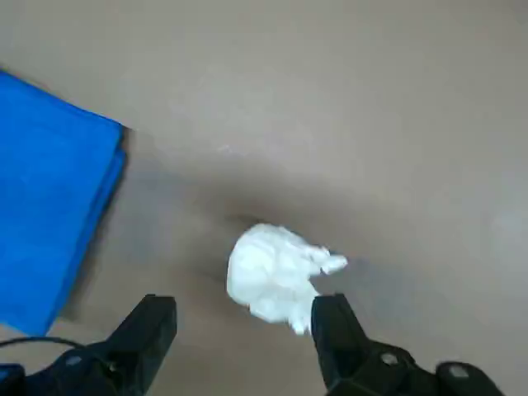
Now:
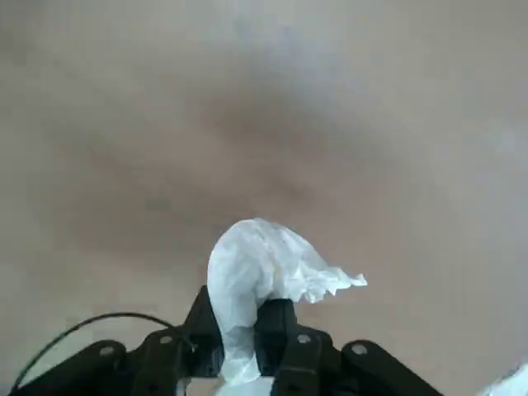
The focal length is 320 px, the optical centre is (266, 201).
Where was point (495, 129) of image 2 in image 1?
out of view
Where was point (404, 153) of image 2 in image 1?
[497, 357]
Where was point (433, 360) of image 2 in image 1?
out of view
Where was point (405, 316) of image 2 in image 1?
out of view
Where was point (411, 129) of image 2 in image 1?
[497, 334]
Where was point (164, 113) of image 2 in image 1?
[250, 361]
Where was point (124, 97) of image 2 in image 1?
[210, 354]
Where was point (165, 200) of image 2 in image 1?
out of view
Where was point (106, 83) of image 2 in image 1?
[192, 344]
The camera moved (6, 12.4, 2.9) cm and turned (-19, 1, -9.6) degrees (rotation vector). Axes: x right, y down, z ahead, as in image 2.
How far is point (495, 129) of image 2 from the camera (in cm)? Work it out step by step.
Same point in image 1: out of view, so can't triangulate
Depth by eye ≈ 30.4 cm
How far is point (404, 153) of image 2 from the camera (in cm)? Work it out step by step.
Same point in image 1: (497, 357)
Lens distortion: small
Corrected for the turn = (497, 357) rotated by (19, -1, 9.6) degrees = (447, 270)
Disparity in y = 270 − 153 = 117 px
Pixels from centre = 270 − 201 = 69 px
Depth = (focal length × move down − pixels from centre × move ahead) / disparity = (320 × 12.4 − 69 × 2.9) / 117 = (3968 − 200.1) / 117 = 3767.9 / 117 = 32.2 cm
